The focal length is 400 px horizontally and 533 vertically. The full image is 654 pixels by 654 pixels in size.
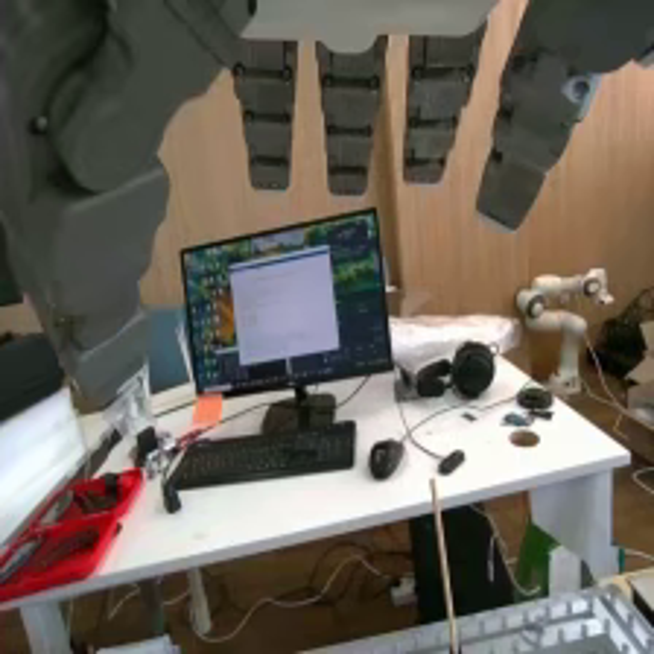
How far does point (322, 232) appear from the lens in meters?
1.057

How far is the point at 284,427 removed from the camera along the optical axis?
1.068 meters

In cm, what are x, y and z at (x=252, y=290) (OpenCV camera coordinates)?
(-21.3, -7.2, 108.4)

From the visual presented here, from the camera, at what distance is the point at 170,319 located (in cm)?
246.4

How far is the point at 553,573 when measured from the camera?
1038 mm

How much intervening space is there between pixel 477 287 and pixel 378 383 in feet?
5.583

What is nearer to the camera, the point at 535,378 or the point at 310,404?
the point at 310,404

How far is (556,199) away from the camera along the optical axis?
2744 millimetres

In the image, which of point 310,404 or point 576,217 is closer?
point 310,404

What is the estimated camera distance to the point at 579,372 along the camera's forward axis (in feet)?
9.707

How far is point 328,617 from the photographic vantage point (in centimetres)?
153.8

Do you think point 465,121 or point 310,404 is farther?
point 465,121

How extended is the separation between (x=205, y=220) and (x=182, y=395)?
1.528m

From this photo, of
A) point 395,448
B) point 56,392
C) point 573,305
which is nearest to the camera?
point 395,448

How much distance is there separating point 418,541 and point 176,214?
2.300m

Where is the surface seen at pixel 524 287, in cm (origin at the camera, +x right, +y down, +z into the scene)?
(131.5, -19.5, 271.8)

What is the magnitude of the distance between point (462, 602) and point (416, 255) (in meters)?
1.832

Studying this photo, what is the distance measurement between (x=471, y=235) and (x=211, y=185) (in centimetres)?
175.0

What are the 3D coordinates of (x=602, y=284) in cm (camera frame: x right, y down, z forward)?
(170.3, -19.3, 248.6)

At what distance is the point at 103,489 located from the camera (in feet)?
3.092

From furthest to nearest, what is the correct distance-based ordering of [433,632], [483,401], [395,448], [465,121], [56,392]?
[465,121] > [56,392] > [483,401] > [395,448] > [433,632]

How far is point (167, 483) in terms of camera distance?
35.08 inches

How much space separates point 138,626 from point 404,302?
175.5cm
